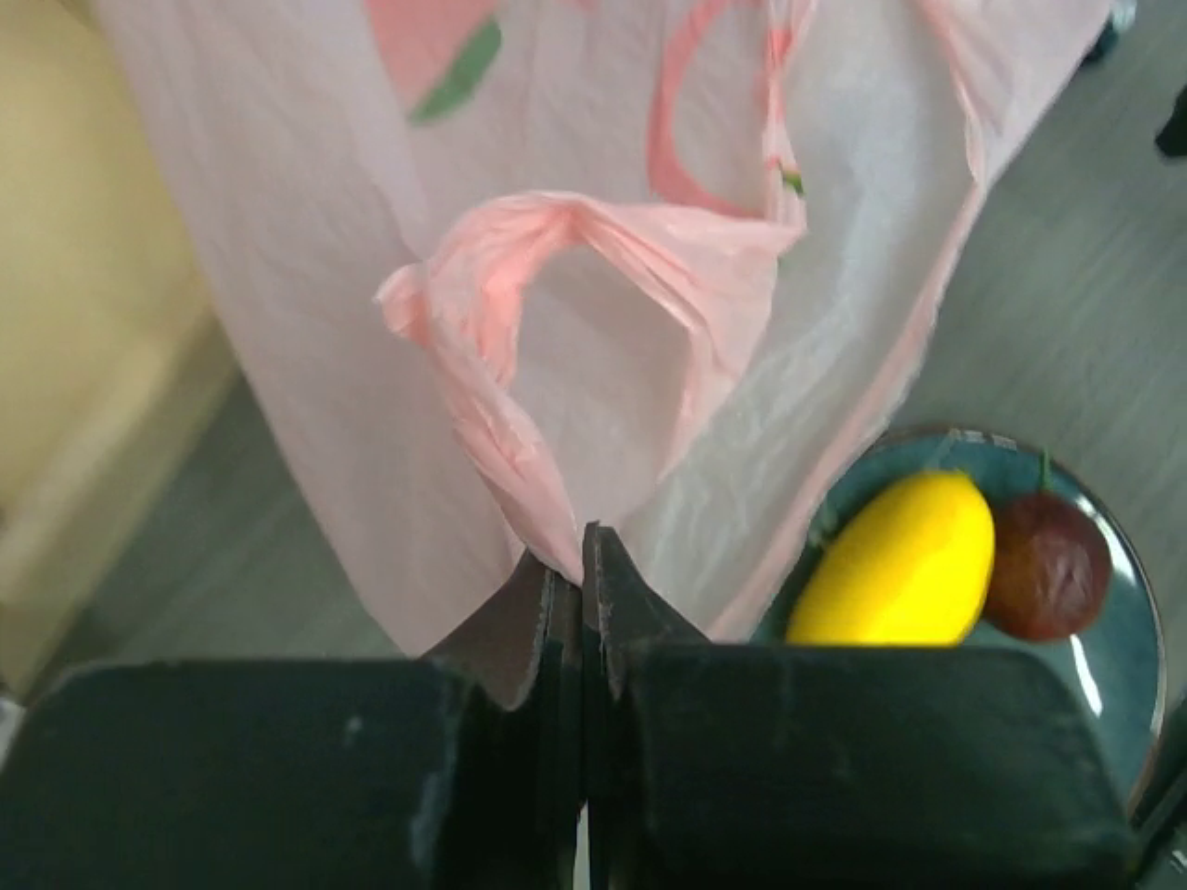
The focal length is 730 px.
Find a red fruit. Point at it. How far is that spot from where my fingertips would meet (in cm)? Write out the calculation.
Where the fingertips would meet: at (578, 538), depth ≈ 14.9 cm
Red fruit: at (1052, 564), depth ≈ 29.7 cm
Forward = object depth - fingertip depth = 29.7 - 14.9 = 14.8 cm
Right of the fingertips ≈ 19.2 cm
Down from the fingertips ≈ 2.9 cm
Distance = sqrt(forward^2 + right^2 + down^2) = sqrt(14.8^2 + 19.2^2 + 2.9^2) = 24.4 cm
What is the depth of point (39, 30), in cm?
30.7
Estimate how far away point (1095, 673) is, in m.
0.341
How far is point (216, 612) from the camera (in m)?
0.302
